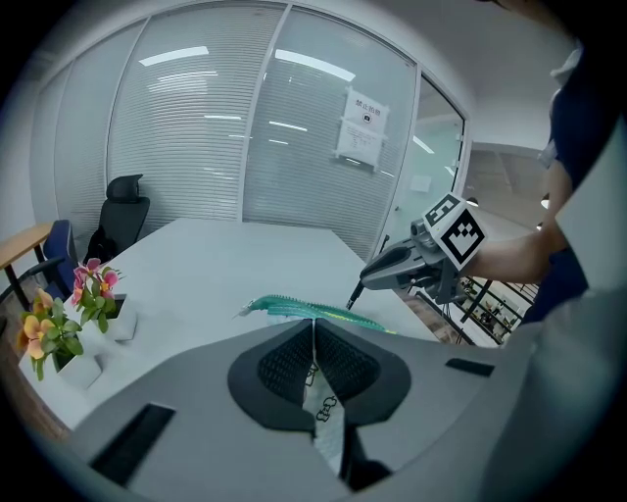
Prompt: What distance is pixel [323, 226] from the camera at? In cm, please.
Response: 102.6 cm from the camera.

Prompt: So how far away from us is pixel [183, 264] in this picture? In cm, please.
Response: Roughly 37.8 cm from the viewpoint.

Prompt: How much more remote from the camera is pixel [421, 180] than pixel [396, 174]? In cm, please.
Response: Pixel [421, 180] sits 63.3 cm further back.

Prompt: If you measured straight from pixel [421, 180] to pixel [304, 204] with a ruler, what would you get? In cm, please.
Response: I get 178.9 cm.

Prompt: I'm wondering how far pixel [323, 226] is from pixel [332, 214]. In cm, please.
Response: About 10.8 cm, straight-line.

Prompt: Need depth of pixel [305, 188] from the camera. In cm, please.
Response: About 88.3 cm from the camera.

